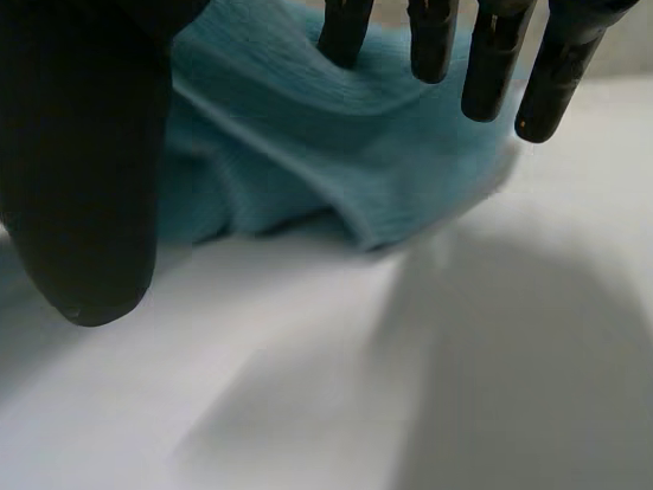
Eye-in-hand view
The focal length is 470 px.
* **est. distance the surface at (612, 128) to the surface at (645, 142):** 39 millimetres.
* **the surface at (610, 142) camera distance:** 367 millimetres.
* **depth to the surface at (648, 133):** 372 millimetres.
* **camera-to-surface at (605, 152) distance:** 354 millimetres.
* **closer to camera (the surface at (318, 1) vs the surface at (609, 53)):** The surface at (609, 53).
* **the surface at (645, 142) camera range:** 358 millimetres.
